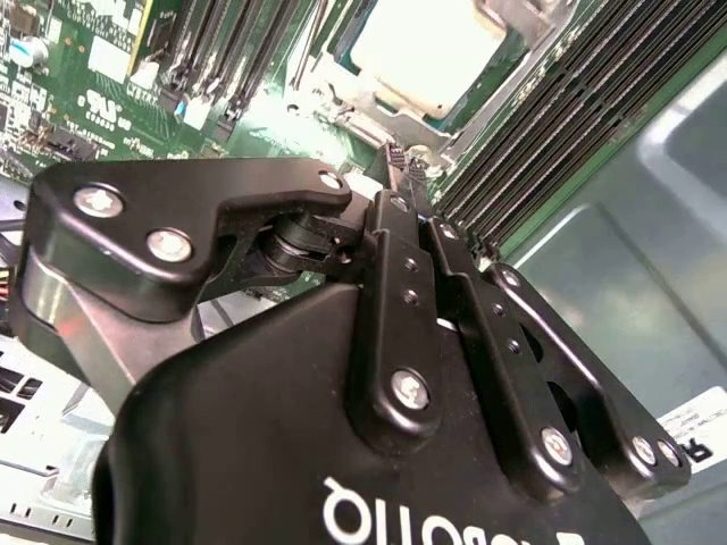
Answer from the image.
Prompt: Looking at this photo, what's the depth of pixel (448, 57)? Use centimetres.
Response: About 15.5 centimetres.

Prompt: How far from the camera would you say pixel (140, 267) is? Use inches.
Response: The camera is 2.7 inches from pixel (140, 267).

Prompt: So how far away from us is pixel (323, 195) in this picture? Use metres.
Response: Roughly 0.112 metres.

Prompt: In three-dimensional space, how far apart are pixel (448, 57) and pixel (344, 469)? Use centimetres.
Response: That's roughly 14.1 centimetres.

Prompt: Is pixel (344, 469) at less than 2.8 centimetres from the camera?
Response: No.

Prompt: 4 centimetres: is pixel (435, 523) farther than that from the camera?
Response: Yes.

